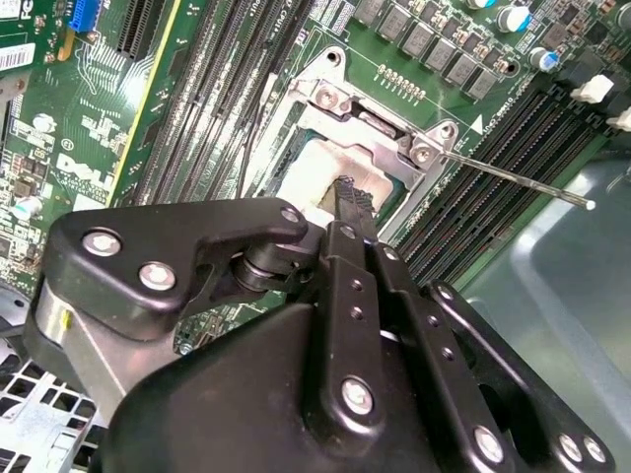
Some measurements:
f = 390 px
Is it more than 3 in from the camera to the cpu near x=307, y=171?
yes
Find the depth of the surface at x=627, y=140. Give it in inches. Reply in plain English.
6.3 in, roughly.
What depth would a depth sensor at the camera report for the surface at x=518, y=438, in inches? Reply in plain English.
It's 3.4 in away.
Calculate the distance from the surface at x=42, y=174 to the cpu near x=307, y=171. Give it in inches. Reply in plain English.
Roughly 4.7 in in a straight line.
